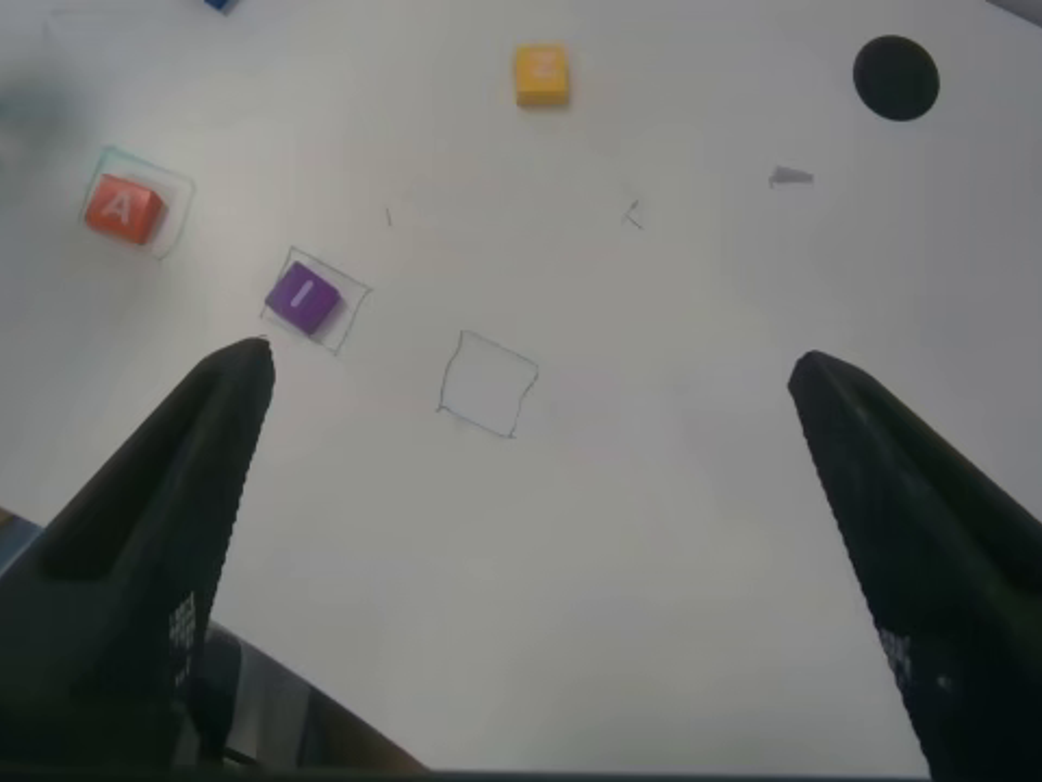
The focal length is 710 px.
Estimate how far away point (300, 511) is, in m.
0.395
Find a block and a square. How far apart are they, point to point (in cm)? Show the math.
Block: pixel (122, 209), depth: about 38.9 cm
Square: pixel (305, 296), depth: about 39.2 cm
Offset across the image: about 11.2 cm
Depth offset = 39.2 - 38.9 = 0.3 cm
Total distance = sqrt(offset across the image^2 + depth offset^2) = sqrt(11.2^2 + 0.3^2) = 11.2 cm
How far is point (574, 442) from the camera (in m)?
0.413
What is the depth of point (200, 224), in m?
0.407
